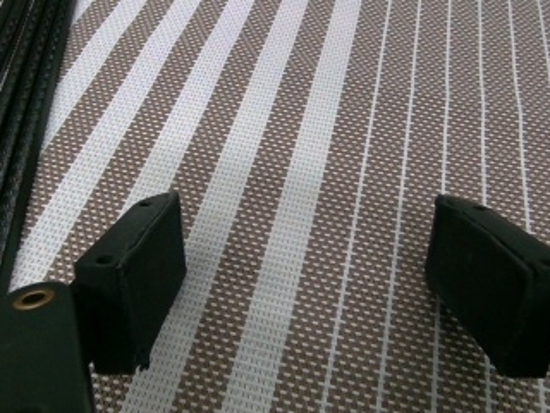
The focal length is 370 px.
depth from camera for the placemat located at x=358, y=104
Depth: 13.5cm.

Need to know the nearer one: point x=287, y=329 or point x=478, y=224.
Point x=478, y=224 is closer to the camera.

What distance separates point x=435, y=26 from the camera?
The depth is 15.6cm.

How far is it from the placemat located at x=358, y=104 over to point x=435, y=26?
~5.8cm

